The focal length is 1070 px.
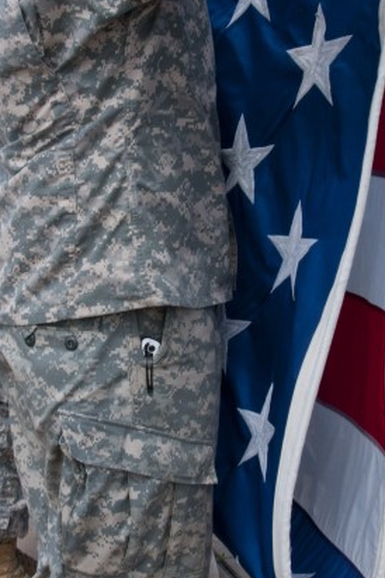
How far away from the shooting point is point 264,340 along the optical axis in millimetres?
2122

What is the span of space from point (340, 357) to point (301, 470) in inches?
10.7

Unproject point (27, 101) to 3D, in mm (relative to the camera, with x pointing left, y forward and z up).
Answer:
(294, 1890, 334)

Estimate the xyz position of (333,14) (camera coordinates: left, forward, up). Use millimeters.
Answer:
(-266, 2009, 517)

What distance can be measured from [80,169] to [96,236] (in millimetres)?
121

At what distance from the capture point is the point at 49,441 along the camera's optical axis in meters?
1.91

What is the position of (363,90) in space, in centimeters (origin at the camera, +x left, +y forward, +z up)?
(-31, 194, 36)

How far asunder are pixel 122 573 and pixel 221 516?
0.34m

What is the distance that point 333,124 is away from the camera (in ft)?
6.55

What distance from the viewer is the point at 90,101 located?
1853mm

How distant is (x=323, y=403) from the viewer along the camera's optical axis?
218cm

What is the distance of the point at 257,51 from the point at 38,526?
1.03m

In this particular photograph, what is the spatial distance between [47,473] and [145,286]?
1.30ft

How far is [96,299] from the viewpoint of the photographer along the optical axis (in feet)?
6.05

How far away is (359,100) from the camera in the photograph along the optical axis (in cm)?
195

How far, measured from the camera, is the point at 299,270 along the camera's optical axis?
203cm

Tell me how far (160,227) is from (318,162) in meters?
0.35

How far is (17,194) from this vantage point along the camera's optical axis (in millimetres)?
1922
